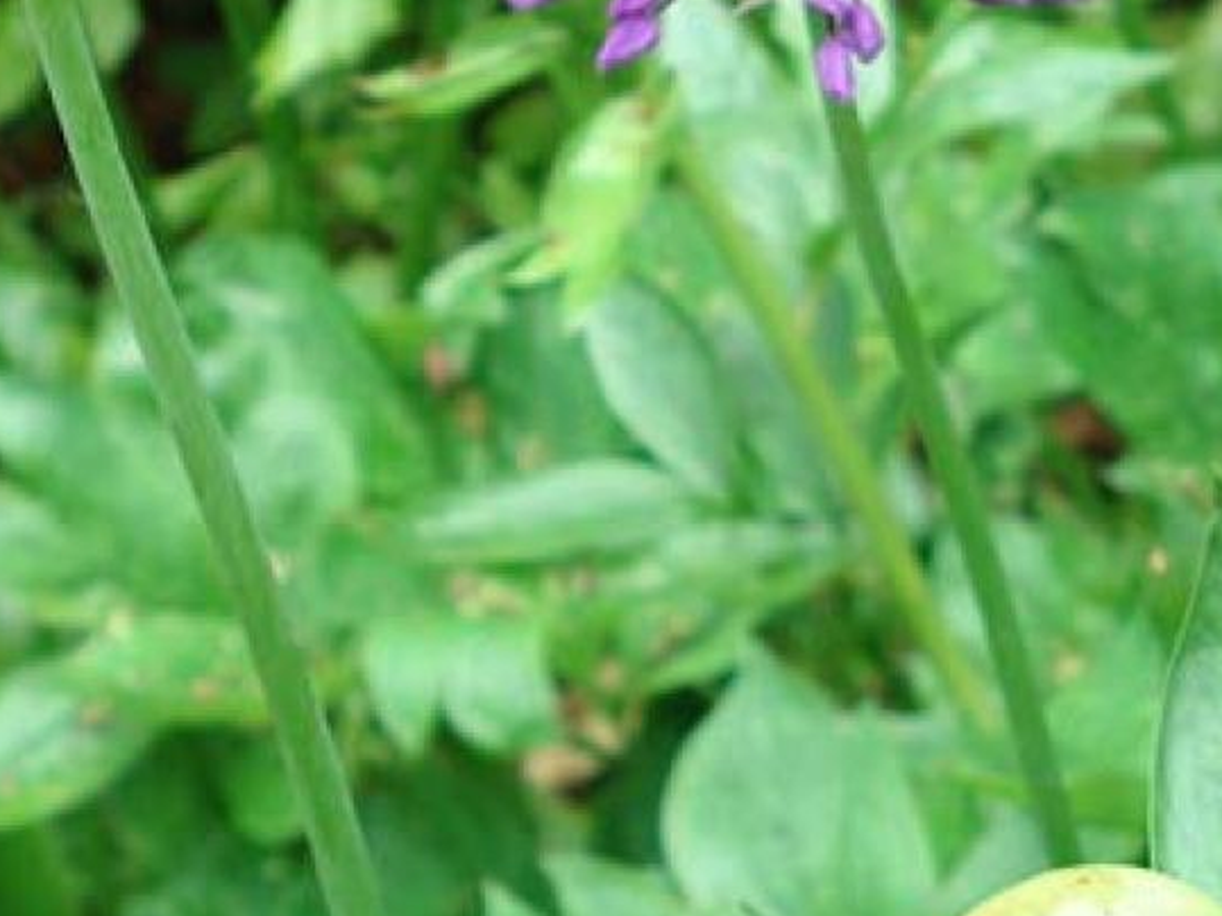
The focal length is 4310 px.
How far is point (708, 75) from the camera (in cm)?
59.6
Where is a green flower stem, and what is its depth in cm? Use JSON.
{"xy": [955, 488], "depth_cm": 44.9}
